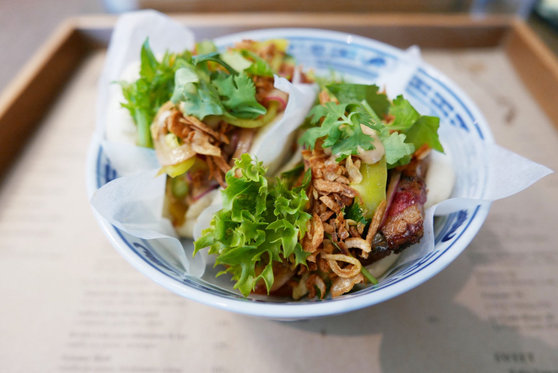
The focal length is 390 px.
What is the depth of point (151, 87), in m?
0.197
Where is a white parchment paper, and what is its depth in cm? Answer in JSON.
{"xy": [464, 160], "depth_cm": 19.8}
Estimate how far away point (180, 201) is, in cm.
20.5
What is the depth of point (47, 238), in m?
0.237
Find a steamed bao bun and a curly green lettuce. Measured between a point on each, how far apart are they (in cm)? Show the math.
Steamed bao bun: pixel (129, 136), depth ≈ 20.3 cm
Curly green lettuce: pixel (256, 225), depth ≈ 15.6 cm
Gap across the image ≈ 8.0 cm
Depth gap = 20.3 - 15.6 = 4.7 cm
Total distance = √(gap across the image² + depth gap²) = √(8.0² + 4.7²) = 9.3 cm
